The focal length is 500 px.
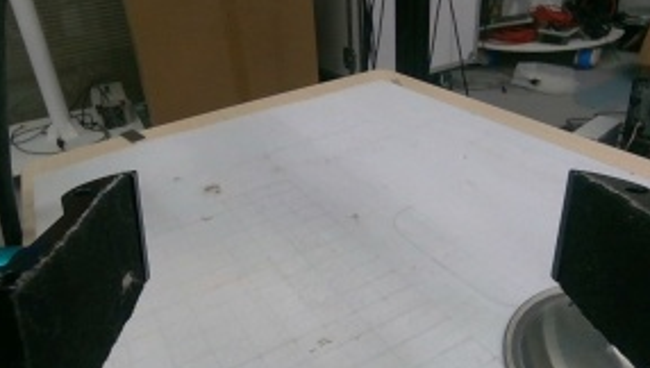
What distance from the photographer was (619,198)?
0.081 m

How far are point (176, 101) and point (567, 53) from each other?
2459 mm

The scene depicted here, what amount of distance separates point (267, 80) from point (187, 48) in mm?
374

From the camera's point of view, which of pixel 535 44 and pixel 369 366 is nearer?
pixel 369 366

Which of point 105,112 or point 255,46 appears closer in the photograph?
point 255,46

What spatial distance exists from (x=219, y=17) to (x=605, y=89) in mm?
2107

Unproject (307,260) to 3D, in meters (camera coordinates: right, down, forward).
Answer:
(-0.014, 0.059, 0.383)

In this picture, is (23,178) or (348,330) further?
(23,178)

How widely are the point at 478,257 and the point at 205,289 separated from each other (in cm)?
20.2

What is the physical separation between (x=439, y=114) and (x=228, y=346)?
1.382 feet

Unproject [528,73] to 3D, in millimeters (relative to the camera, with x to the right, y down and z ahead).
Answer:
(1175, -641, 2921)

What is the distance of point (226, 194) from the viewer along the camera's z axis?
0.485m

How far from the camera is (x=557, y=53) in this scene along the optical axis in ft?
10.306

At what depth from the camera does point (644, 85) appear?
1.597 metres

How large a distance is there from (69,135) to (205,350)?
2118 mm

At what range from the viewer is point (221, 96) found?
2046 mm

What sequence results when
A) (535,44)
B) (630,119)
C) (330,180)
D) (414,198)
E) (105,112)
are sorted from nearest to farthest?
(414,198)
(330,180)
(630,119)
(105,112)
(535,44)

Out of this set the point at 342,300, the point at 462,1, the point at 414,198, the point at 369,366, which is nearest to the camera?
the point at 369,366

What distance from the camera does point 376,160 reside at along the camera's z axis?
1.736ft

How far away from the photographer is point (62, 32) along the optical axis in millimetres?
2332

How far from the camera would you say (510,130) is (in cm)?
56.7

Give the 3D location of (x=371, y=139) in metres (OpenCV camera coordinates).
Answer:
(0.053, -0.052, 0.578)

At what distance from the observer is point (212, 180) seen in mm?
514
